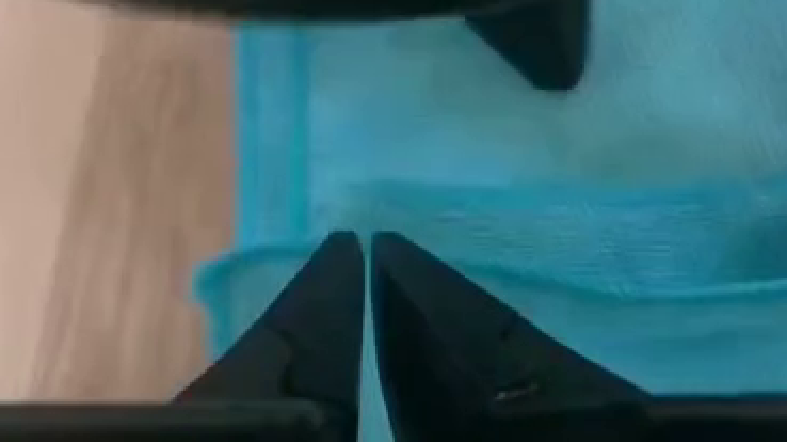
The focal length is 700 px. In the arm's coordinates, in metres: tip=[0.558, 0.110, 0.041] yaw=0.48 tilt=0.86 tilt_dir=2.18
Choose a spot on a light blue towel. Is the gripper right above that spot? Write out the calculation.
Light blue towel: at (679, 154)
Going straight down, the gripper lands at: (375, 326)
Gap right in the picture ≈ 0.072 m
Gap up in the picture ≈ 0.036 m
Picture right, in the arm's axes = (cos(yaw), sin(yaw)) = (cos(0.48), sin(0.48)) = (0.887, 0.462)
Picture up, in the arm's axes = (-sin(yaw), cos(yaw)) = (-0.462, 0.887)
Move = gap right · picture right + gap up · picture up = 0.072 · (0.887, 0.462) + 0.036 · (-0.462, 0.887) = (0.047, 0.065) m
New position = tip + move = (0.558, 0.110) + (0.047, 0.065) = (0.605, 0.175) m
Distance to move = √(0.047² + 0.065²) = 0.080 m
Lined up (within 0.02 m)? 0.080 ≥ 0.02, so no
